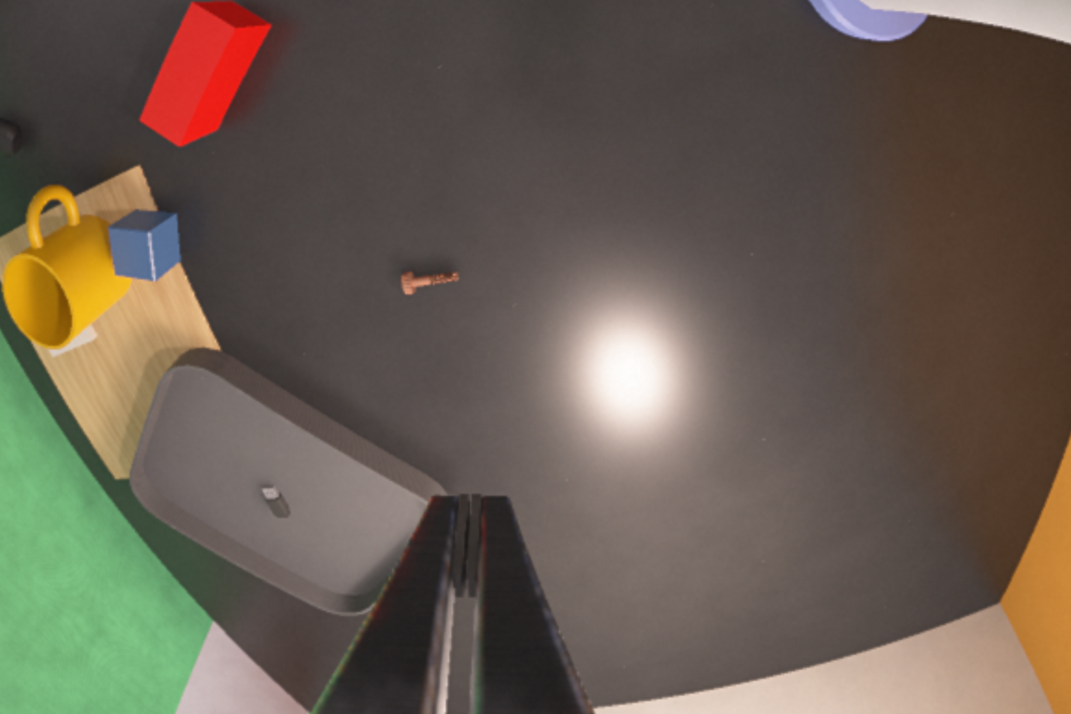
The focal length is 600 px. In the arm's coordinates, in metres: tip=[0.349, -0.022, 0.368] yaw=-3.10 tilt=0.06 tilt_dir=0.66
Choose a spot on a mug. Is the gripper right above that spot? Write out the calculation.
Mug: pixel (74, 269)
Spot straight below the gripper: (518, 182)
Error right in the picture ≈ -0.302 m
Error up in the picture ≈ -0.028 m
Picture right, in the arm's axes = (cos(yaw), sin(yaw)) = (cos(-3.10), sin(-3.10)) = (-0.999, -0.042)
Picture up, in the arm's axes = (-sin(yaw), cos(yaw)) = (0.042, -0.999)
Move = error right * picture right + error up * picture up = -0.302 * (-0.999, -0.042) + (-0.028) * (0.042, -0.999) = (0.301, 0.041) m
Target = tip + move = (0.349, -0.022) + (0.301, 0.041) = (0.650, 0.019) m
Distance to move = sqrt(0.301^2 + 0.041^2) = 0.304 m
Lined up (within 0.02 m)? 0.304 >= 0.02, so no
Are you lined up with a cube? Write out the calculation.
Cube: pixel (145, 245)
Spot straight below the gripper: (518, 182)
Error right in the picture ≈ -0.250 m
Error up in the picture ≈ -0.023 m
Picture right, in the arm's axes = (cos(yaw), sin(yaw)) = (cos(-3.10), sin(-3.10)) = (-0.999, -0.042)
Picture up, in the arm's axes = (-sin(yaw), cos(yaw)) = (0.042, -0.999)
Move = error right * picture right + error up * picture up = -0.250 * (-0.999, -0.042) + (-0.023) * (0.042, -0.999) = (0.249, 0.033) m
Target = tip + move = (0.349, -0.022) + (0.249, 0.033) = (0.598, 0.011) m
Distance to move = sqrt(0.249^2 + 0.033^2) = 0.251 m
Lined up (within 0.02 m)? 0.251 >= 0.02, so no
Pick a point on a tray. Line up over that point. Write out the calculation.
Tray: pixel (250, 452)
Spot straight below the gripper: (518, 182)
Error right in the picture ≈ -0.232 m
Error up in the picture ≈ -0.228 m
Picture right, in the arm's axes = (cos(yaw), sin(yaw)) = (cos(-3.10), sin(-3.10)) = (-0.999, -0.042)
Picture up, in the arm's axes = (-sin(yaw), cos(yaw)) = (0.042, -0.999)
Move = error right * picture right + error up * picture up = -0.232 * (-0.999, -0.042) + (-0.228) * (0.042, -0.999) = (0.222, 0.238) m
Target = tip + move = (0.349, -0.022) + (0.222, 0.238) = (0.571, 0.216) m
Distance to move = sqrt(0.222^2 + 0.238^2) = 0.325 m
Lined up before moving (within 0.02 m)? 0.325 >= 0.02, so no
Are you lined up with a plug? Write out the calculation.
Plug: pixel (276, 502)
Spot straight below the gripper: (518, 182)
Error right in the picture ≈ -0.216 m
Error up in the picture ≈ -0.277 m
Picture right, in the arm's axes = (cos(yaw), sin(yaw)) = (cos(-3.10), sin(-3.10)) = (-0.999, -0.042)
Picture up, in the arm's axes = (-sin(yaw), cos(yaw)) = (0.042, -0.999)
Move = error right * picture right + error up * picture up = -0.216 * (-0.999, -0.042) + (-0.277) * (0.042, -0.999) = (0.204, 0.286) m
Target = tip + move = (0.349, -0.022) + (0.204, 0.286) = (0.553, 0.264) m
Distance to move = sqrt(0.204^2 + 0.286^2) = 0.351 m
Lined up (within 0.02 m)? 0.351 >= 0.02, so no
